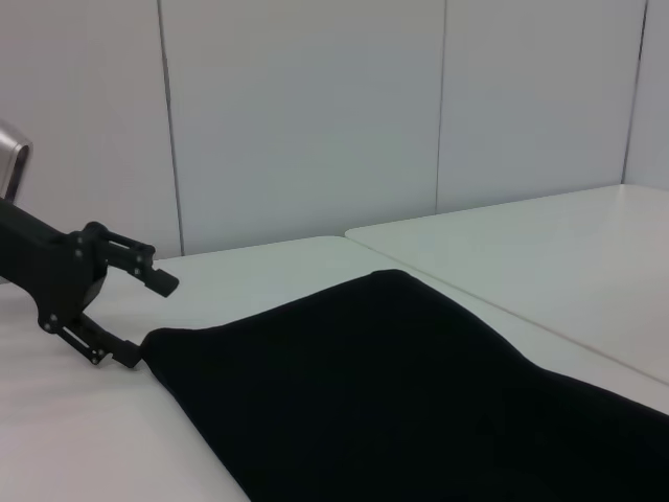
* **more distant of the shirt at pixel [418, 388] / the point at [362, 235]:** the point at [362, 235]
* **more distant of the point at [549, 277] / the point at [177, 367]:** the point at [549, 277]
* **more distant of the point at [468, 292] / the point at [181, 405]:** the point at [468, 292]
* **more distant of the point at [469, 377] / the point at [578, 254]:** the point at [578, 254]
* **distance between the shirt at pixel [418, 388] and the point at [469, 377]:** 4.3 centimetres
